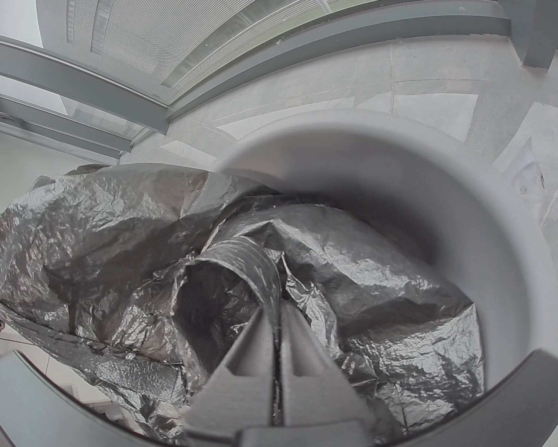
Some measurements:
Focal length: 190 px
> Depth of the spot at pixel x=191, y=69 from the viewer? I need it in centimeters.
54.2 centimeters
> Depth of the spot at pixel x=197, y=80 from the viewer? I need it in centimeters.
61.4 centimeters
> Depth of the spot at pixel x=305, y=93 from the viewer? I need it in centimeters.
35.8 centimeters
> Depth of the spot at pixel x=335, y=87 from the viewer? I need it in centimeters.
31.5 centimeters
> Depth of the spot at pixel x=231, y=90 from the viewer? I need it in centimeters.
54.3 centimeters
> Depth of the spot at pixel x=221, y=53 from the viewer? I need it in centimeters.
45.6 centimeters
